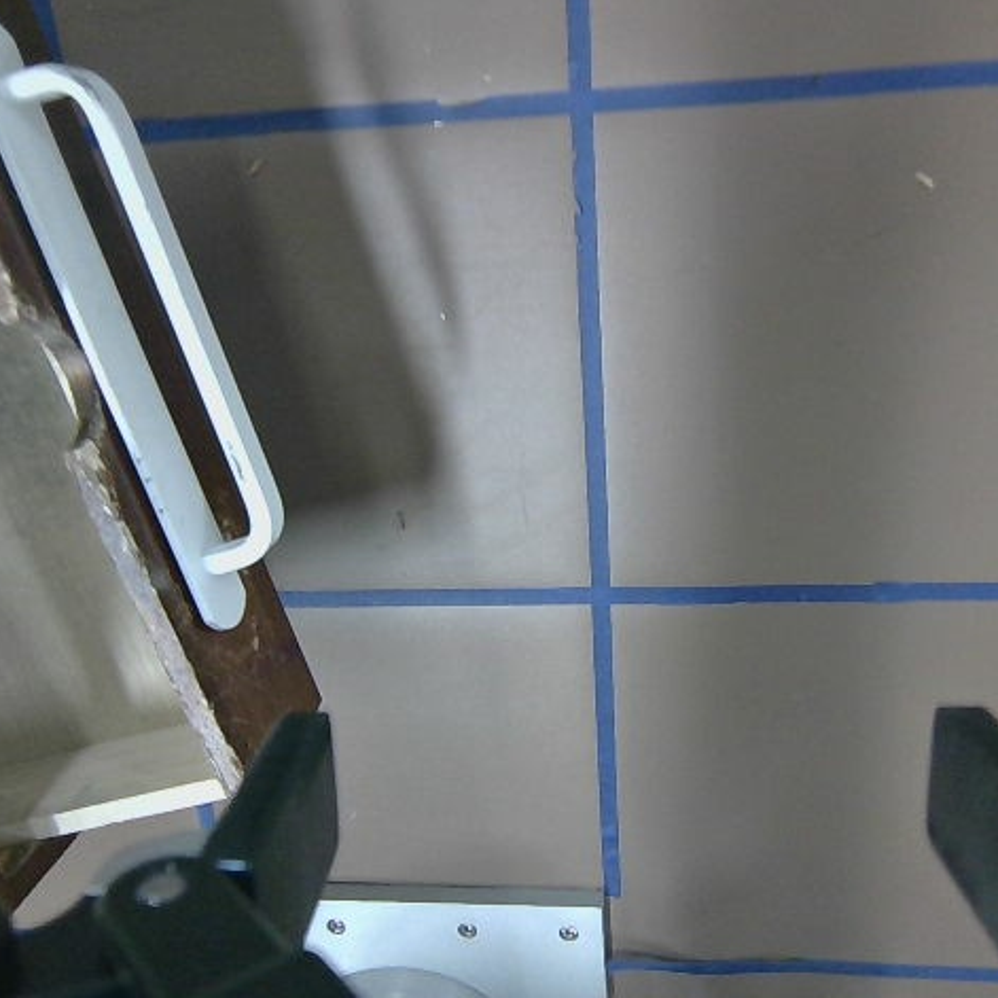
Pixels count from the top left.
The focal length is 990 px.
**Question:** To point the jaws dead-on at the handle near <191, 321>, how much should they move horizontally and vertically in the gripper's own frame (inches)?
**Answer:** left by 5.2in, up by 2.3in

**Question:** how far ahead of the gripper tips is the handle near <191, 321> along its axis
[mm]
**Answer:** 166mm

